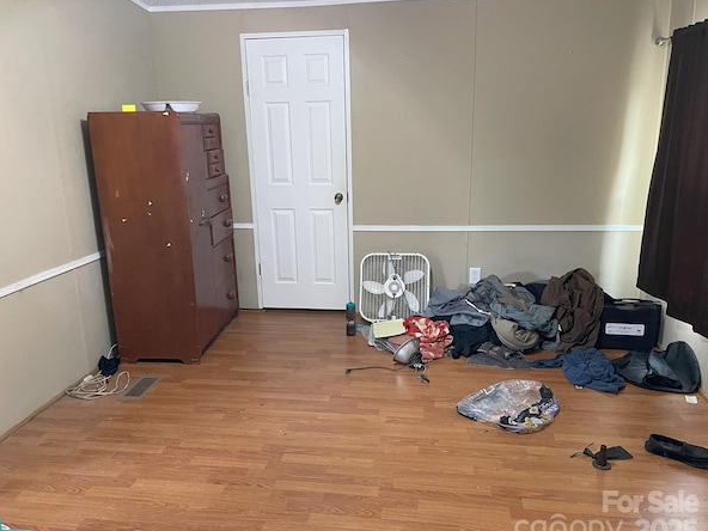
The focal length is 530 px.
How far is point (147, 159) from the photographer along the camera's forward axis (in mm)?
3152

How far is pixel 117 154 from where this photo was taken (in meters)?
3.14

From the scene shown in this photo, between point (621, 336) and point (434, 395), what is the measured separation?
1.40 meters

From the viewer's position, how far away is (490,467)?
2364mm

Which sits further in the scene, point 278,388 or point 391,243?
point 391,243

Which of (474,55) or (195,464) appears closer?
(195,464)

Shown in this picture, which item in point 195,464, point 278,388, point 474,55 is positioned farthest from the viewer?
point 474,55

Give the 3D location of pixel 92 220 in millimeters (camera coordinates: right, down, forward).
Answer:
(-1624, -278, 3291)

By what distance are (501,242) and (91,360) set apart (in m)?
2.93

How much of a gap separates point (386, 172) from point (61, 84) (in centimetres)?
217

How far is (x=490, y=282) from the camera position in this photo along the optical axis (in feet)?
12.5

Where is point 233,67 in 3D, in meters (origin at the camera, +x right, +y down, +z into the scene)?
(-0.89, -1.46, 3.95)

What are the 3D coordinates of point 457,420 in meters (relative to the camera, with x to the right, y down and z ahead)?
(0.53, 0.80, 2.75)

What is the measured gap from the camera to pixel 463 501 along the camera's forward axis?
2.15 meters

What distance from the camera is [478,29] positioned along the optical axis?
12.1ft

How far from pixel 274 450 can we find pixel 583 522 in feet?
4.39

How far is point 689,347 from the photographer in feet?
10.1

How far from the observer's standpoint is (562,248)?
3.96 m

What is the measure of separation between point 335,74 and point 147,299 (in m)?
2.05

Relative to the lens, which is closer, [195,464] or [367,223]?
[195,464]

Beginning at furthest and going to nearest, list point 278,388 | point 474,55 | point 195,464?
1. point 474,55
2. point 278,388
3. point 195,464

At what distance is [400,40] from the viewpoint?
378 cm

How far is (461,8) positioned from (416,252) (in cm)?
172
